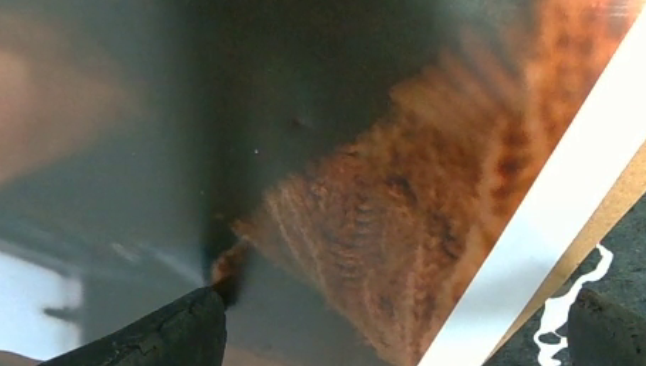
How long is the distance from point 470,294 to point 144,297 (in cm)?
8.0

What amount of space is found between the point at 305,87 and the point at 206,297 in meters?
0.053

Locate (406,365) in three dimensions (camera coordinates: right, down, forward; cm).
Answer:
(2.3, 5.0, 16.3)

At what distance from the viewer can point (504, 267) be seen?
0.142 metres

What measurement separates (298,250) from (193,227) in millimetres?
24

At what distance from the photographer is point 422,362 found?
6.34 inches

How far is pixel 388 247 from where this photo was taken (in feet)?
0.465

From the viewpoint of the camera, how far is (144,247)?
146mm

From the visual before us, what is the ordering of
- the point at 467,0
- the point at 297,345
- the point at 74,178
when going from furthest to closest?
the point at 297,345 → the point at 74,178 → the point at 467,0

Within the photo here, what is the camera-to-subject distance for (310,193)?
135mm

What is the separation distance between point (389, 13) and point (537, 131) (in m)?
0.039

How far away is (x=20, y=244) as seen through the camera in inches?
5.80

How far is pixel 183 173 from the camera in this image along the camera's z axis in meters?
0.135

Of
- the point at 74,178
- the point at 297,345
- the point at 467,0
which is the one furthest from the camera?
the point at 297,345

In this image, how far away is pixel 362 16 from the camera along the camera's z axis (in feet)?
0.374

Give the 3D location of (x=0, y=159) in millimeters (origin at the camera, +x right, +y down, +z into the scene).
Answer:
(-65, -4, 135)

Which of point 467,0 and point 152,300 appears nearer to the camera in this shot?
point 467,0

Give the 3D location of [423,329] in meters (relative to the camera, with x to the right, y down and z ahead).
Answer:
(0.026, 0.038, 0.155)

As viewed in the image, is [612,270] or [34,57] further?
[612,270]

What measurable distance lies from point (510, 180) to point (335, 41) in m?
0.047

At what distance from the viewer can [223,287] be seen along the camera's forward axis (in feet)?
0.496
